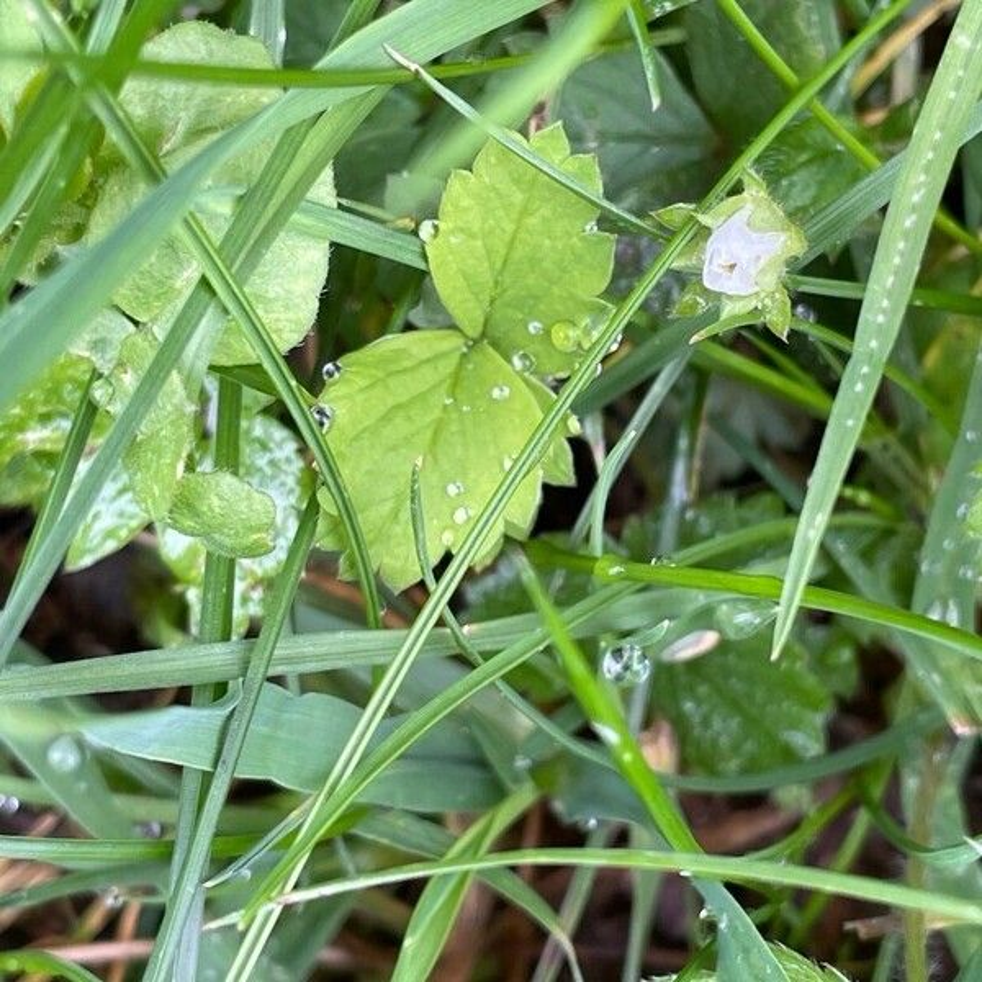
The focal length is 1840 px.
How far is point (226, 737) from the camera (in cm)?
15.7
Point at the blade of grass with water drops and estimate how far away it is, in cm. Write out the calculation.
Location: (508, 491)
Opposite edges: (233, 976), (900, 0)
Apparent size = √((900 − 233)² + (976 − 0)²) = 1182 px
True size ≈ 9.7 cm
Depth = focal length × true size / apparent size = 1840 × 9.7 / 1182 = 15.1 cm
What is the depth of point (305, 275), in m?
0.15
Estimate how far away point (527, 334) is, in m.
0.17
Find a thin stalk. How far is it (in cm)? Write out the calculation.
Location: (210, 634)
Opposite edges: (185, 963), (234, 383)
Apparent size = √((234 − 185)² + (963 − 383)²) = 582 px
True size ≈ 5.0 cm
Depth = focal length × true size / apparent size = 1840 × 5.0 / 582 = 15.8 cm
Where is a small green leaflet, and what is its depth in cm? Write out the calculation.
Location: (475, 365)
Opposite edges: (380, 572), (563, 133)
Apparent size = √((563 − 380)² + (572 − 133)²) = 476 px
True size ≈ 4.2 cm
Depth = focal length × true size / apparent size = 1840 × 4.2 / 476 = 16.2 cm
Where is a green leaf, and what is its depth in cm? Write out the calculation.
Location: (303, 748)
Opposite edges: (81, 722), (496, 781)
Apparent size = √((496 − 81)² + (781 − 722)²) = 419 px
True size ≈ 3.8 cm
Depth = focal length × true size / apparent size = 1840 × 3.8 / 419 = 16.7 cm
